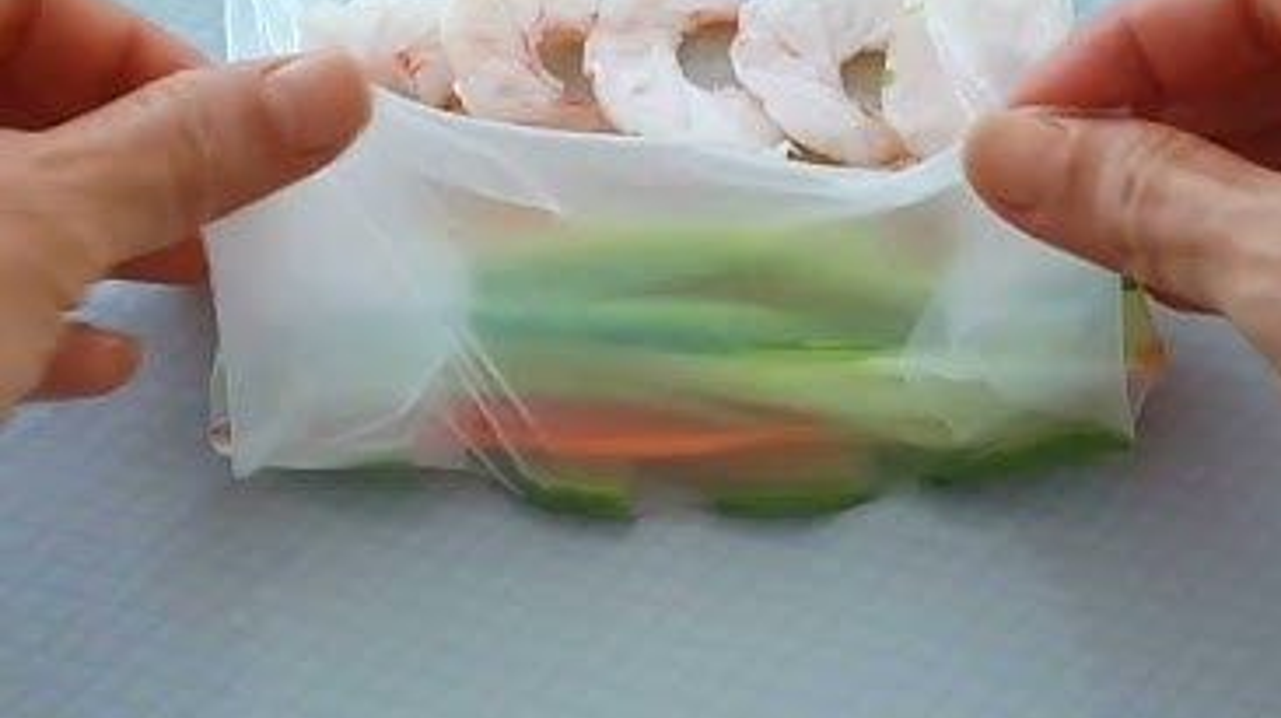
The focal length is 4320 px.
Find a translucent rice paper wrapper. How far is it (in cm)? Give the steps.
Position in the image: (638, 232)
Edges: (232, 50), (1142, 309)
Size in pixels = √((1142 − 232)² + (309 − 50)²) = 946 px
Real size ≈ 15.5 cm
Distance = focal length × real size / size in pixels = 4320 × 15.5 / 946 = 70.8 cm
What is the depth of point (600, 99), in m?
0.72
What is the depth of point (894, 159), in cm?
72.3
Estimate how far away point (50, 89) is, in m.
0.71
